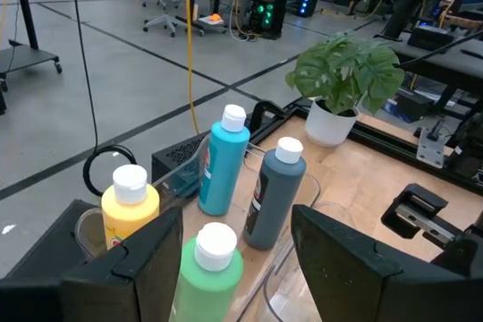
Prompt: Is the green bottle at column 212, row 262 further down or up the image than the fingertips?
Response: down

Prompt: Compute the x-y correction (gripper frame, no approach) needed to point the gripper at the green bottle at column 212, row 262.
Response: left by 0.7 centimeters, down by 7.6 centimeters

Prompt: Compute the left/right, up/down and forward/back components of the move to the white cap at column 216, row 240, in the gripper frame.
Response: left by 0.4 centimeters, down by 6.2 centimeters, forward by 7.2 centimeters

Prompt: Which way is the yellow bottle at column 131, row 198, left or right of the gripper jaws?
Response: left

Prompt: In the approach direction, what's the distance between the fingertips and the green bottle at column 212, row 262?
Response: 6.7 centimeters

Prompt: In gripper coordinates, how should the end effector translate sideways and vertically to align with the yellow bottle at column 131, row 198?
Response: left by 7.4 centimeters, down by 5.2 centimeters

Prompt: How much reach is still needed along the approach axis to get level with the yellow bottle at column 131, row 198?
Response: 11.6 centimeters

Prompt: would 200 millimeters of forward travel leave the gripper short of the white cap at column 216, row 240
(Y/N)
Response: N

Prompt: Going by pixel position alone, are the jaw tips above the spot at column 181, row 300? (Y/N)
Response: Y

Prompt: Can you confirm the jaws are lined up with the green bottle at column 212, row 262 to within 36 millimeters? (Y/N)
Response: N

